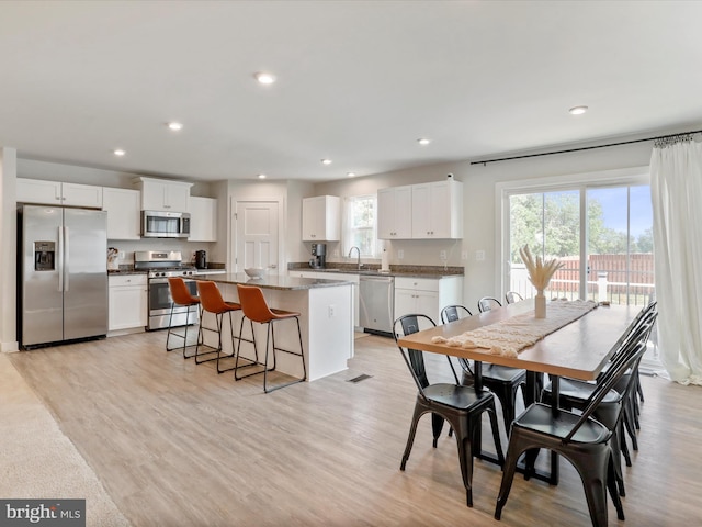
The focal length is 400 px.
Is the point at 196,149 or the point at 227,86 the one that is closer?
the point at 227,86

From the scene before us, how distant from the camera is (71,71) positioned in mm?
2758

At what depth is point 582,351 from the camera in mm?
1967

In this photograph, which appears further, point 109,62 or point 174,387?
point 174,387

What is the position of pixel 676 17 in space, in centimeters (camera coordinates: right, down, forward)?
(171, -129, 211)

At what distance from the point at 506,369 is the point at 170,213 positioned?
18.6 feet

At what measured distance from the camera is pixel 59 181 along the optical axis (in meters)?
5.57

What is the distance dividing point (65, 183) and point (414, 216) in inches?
188

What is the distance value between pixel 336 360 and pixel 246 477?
1931 mm

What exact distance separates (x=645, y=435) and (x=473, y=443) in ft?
4.87

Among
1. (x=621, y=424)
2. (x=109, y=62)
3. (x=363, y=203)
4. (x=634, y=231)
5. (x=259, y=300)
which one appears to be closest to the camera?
(x=621, y=424)

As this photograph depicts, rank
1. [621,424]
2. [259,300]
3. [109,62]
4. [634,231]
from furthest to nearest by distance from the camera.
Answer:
[634,231]
[259,300]
[109,62]
[621,424]

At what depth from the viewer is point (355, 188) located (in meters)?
6.80

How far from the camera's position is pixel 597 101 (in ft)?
10.7

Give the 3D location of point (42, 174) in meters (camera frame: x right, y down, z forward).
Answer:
(-4.24, -1.23, 5.51)

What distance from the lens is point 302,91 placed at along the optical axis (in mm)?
3107

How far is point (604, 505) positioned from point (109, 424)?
302 centimetres

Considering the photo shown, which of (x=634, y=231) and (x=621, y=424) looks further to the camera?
(x=634, y=231)

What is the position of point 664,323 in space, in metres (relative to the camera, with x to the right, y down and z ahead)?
(3.09, 0.59, 3.95)

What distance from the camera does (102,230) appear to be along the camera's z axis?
545 centimetres

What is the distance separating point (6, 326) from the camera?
4.88m

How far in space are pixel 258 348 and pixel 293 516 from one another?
2.59 metres

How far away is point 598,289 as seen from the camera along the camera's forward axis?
14.9 ft
